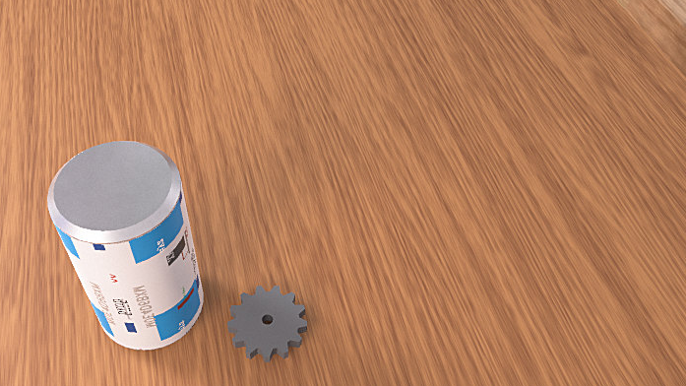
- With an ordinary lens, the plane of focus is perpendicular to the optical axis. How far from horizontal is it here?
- Roughly 39°
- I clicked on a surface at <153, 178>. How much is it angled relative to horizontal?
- Roughly 0°
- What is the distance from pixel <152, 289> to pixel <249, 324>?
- Roughly 7.9 cm
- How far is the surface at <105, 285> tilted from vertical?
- Roughly 0°
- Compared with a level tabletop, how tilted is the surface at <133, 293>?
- Roughly 90°
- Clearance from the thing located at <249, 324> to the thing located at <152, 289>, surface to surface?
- Roughly 1.8 cm
